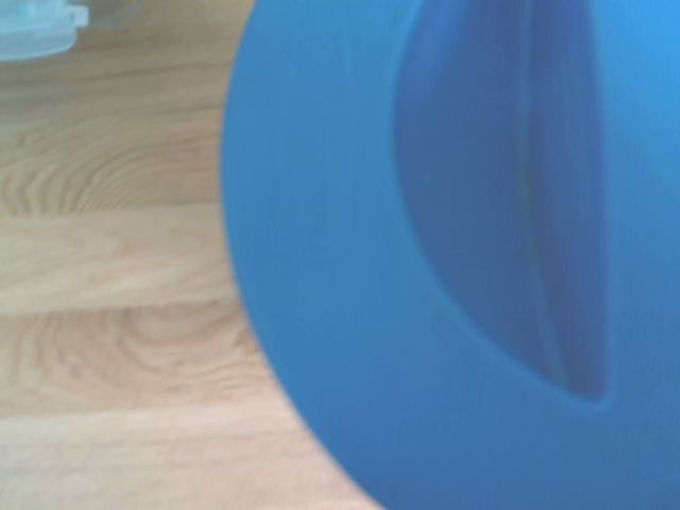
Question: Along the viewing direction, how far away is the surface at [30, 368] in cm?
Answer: 32.5 centimeters

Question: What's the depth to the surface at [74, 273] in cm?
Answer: 33.3 centimeters

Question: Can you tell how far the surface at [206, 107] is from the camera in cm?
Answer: 35.0 centimeters

